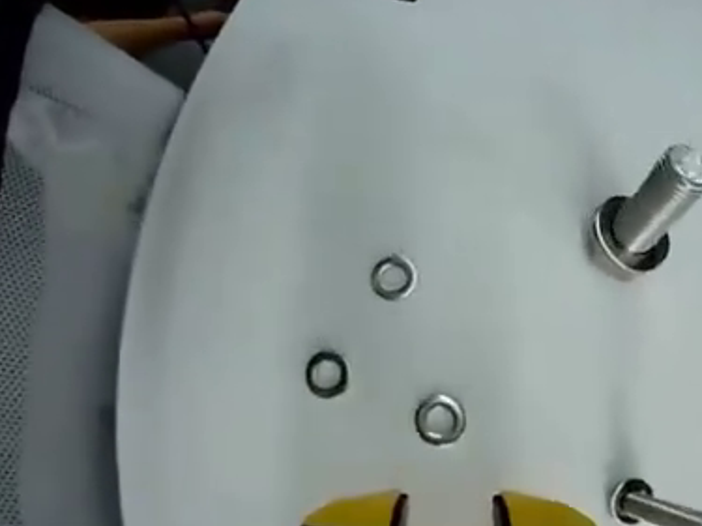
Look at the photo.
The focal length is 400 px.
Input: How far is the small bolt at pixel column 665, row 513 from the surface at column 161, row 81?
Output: roughly 36.0 cm
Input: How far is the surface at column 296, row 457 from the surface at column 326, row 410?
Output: roughly 2.3 cm
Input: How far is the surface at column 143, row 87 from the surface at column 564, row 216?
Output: roughly 27.5 cm
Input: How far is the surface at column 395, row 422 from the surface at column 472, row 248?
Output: roughly 7.8 cm
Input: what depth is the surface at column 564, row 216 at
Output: roughly 15.8 cm
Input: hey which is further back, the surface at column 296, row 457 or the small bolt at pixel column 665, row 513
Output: the surface at column 296, row 457
